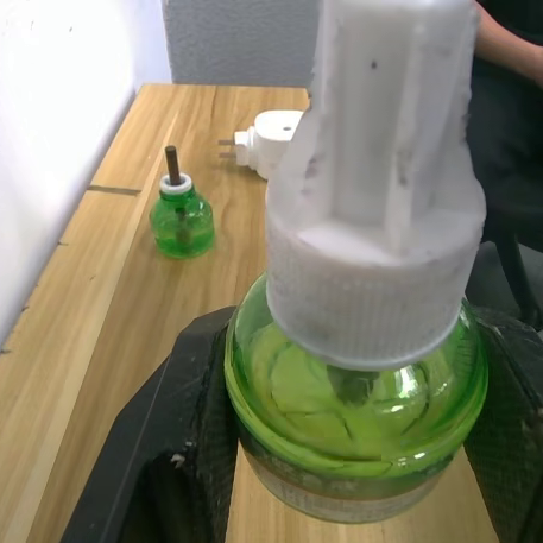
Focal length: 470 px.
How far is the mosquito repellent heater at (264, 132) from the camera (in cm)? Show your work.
Actual size ≈ 5.4 cm
Endpoints: (247, 167), (277, 109)
Size in the image = √((277 - 247)² + (167 - 109)²) = 65 px
Distance from the camera = focal length × actual size / size in the image = 470 × 5.4 / 65 = 39.0 cm
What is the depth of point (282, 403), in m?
0.065
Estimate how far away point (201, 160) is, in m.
0.415
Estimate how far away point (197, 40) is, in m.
0.648
